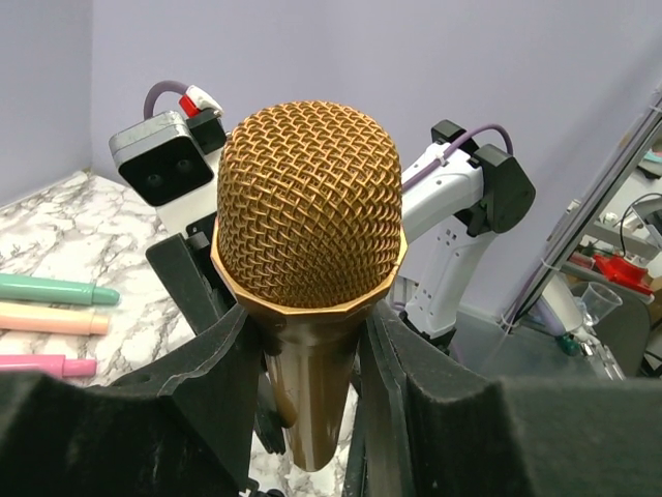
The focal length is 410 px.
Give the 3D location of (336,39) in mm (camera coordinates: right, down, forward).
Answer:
(5, -387, 730)

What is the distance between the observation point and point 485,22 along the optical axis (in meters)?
0.675

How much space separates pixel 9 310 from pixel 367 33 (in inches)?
27.56

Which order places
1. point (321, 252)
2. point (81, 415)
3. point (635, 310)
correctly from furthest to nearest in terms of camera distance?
point (635, 310), point (321, 252), point (81, 415)

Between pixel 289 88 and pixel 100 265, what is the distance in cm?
47.3

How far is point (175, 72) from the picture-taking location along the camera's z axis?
0.809m

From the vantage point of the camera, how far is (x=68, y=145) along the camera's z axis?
0.853 m

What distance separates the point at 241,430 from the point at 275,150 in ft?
0.239

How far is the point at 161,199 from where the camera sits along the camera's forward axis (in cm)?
23.4

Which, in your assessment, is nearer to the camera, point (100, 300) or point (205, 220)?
point (205, 220)

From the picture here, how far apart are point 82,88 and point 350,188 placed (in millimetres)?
973

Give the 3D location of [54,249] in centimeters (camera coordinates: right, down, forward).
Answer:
(-47.9, -0.8, 68.7)

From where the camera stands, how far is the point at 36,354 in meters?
0.525

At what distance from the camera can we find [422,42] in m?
0.709

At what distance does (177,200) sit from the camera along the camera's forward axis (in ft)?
0.784

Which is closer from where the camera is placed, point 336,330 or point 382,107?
point 336,330

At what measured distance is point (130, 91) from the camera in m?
0.844

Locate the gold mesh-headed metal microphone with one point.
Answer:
(308, 207)
